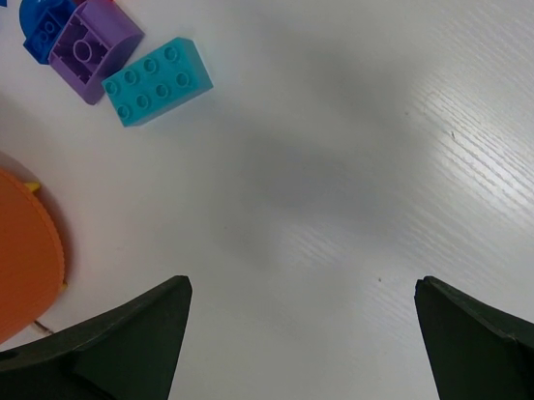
[request] Suppose the arm on whichever side of the frame is closer handles the purple brick @ (95, 36). Is that the right-side arm?
[reply] no
[request] Sharing only one half of the picture, left or right, which half would mostly show the purple brick @ (95, 36)?
[reply] left
